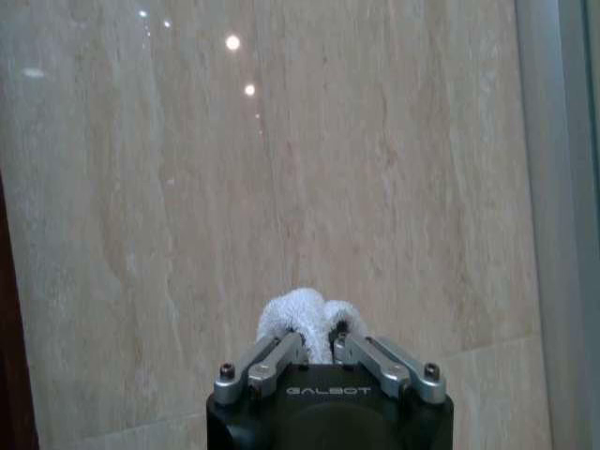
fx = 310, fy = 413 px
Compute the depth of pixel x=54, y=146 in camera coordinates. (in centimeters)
35.1
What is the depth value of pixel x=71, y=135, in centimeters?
35.1
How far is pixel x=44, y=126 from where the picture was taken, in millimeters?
351
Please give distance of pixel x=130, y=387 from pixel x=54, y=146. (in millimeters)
227
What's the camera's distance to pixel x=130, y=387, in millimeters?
355
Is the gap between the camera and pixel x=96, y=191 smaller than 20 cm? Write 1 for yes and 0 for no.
0
